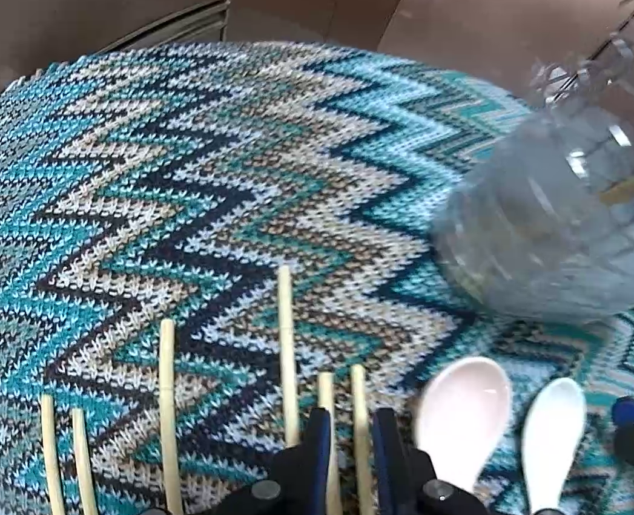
The camera is separated from the zigzag cloth at <165, 168> by 6.6 inches.
Looking through the camera, pixel <306, 117> is about 7.9 inches away.
Seen from the camera, pixel <312, 334> lies at a depth of 5.8 inches.
